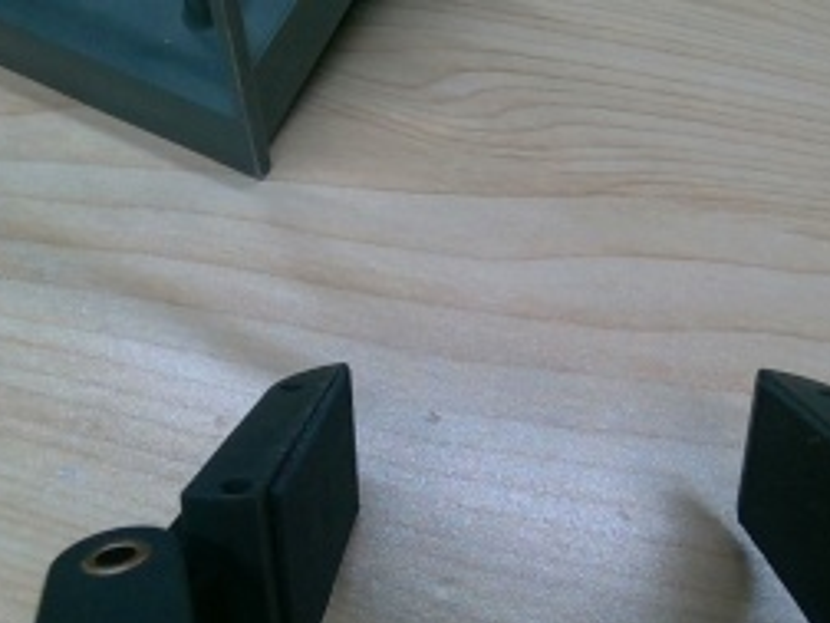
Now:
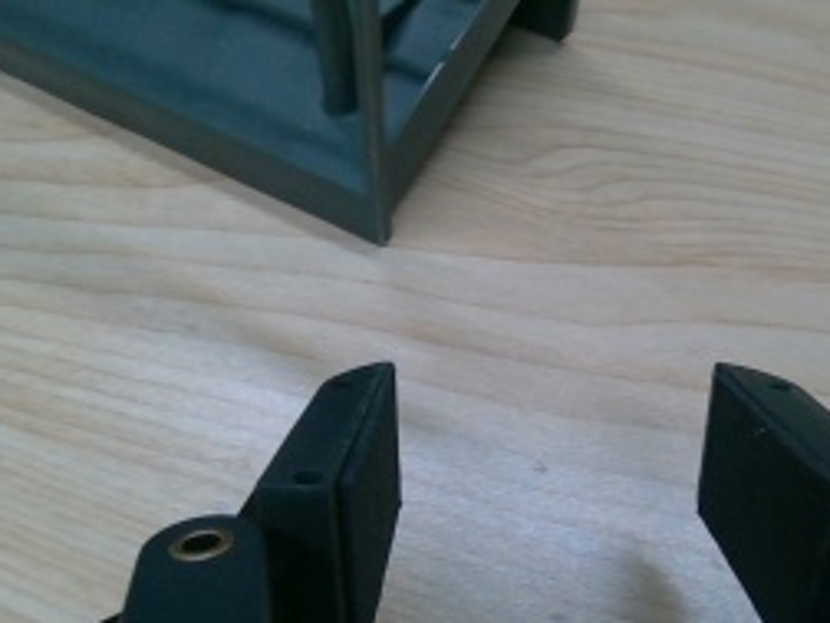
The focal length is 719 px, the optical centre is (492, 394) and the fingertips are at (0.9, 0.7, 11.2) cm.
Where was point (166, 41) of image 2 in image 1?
out of view
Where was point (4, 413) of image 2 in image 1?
out of view
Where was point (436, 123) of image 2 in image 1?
[317, 43]
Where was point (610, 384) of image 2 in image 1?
[511, 323]
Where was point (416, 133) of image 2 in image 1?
[291, 49]
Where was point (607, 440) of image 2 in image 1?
[506, 384]
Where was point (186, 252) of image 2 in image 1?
[32, 187]
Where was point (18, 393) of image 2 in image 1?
out of view
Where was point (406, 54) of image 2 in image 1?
out of view
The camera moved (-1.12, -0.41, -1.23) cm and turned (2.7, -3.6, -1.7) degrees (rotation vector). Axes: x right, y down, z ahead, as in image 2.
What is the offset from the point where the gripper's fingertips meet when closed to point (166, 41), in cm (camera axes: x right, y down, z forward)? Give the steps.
Same point in image 1: out of view, so can't triangulate
Estimated depth ≈ 16.2 cm
Right of the camera ≈ -7.4 cm
Down from the camera ≈ -8.1 cm
Offset = (right, down, depth) - fingertips = (-7.4, -8.1, 16.2) - (0.9, 0.7, 11.2) = (-8.3, -8.8, 5.0) cm
Between the fingers? no
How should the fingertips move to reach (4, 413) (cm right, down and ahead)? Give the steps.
Same point in image 1: out of view, so can't triangulate
Estimated depth ≈ 13.0 cm
Right of the camera = (x - centre x) · depth / focal length = (4 - 492) · 13.0 / 719 = -8.8 cm
Down from the camera = (y - centre y) · depth / focal length = (413 - 394) · 13.0 / 719 = 0.3 cm
Offset = (right, down, depth) - fingertips = (-8.8, 0.3, 13.0) - (0.9, 0.7, 11.2) = (-9.7, -0.4, 1.8) cm
Between the fingers? no
